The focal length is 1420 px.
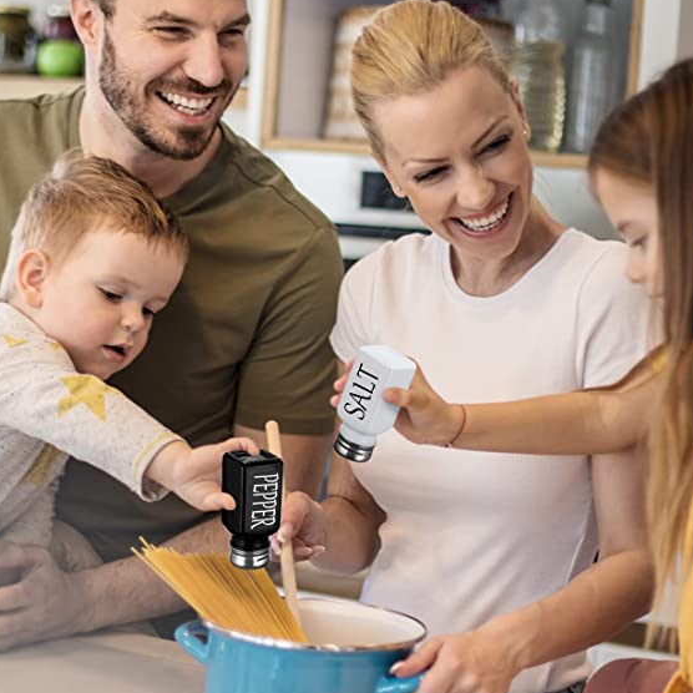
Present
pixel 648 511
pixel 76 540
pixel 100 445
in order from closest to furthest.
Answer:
pixel 648 511, pixel 100 445, pixel 76 540

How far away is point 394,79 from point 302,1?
1.37m

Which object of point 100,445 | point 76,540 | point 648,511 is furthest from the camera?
point 76,540

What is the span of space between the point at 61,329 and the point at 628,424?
600mm

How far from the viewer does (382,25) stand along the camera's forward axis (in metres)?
1.41

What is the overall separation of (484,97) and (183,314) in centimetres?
52

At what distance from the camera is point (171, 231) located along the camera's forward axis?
155cm

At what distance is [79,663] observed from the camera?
4.35ft

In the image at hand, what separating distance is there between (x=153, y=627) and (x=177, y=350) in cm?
34

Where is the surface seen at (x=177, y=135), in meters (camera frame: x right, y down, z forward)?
(-0.20, -0.24, 1.63)

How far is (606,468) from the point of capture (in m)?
1.34

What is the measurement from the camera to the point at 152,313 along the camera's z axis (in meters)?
1.63

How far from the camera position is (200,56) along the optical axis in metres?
1.61

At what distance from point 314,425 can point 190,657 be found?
476 millimetres

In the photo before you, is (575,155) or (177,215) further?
(575,155)

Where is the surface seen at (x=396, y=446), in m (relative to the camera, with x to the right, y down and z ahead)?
(0.05, 0.10, 1.47)

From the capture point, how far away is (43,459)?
4.94 ft

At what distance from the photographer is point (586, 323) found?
4.46 ft

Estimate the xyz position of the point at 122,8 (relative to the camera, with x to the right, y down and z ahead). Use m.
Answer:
(-0.26, -0.40, 1.65)

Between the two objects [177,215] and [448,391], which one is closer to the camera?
[448,391]

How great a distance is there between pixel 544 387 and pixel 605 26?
1.38m

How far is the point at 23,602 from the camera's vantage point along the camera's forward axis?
1383 mm

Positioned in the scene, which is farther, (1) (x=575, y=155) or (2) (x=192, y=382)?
(1) (x=575, y=155)
